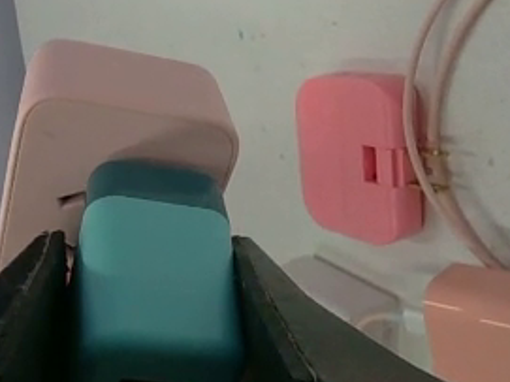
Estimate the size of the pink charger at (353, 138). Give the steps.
Physical span: about 6.6 cm
Opposite edges: (343, 71), (370, 240)
Span in pixels = sqrt((370 - 343)^2 + (240 - 71)^2) = 171 px
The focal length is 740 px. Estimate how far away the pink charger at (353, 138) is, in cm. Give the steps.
Depth = focal length * physical span / span in pixels = 740 * 6.6 / 171 = 28.6 cm
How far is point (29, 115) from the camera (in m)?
0.139
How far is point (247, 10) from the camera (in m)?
0.355
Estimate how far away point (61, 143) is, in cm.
14.3
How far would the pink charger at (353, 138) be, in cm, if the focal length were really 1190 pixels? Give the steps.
Depth = focal length * physical span / span in pixels = 1190 * 6.6 / 171 = 45.9 cm
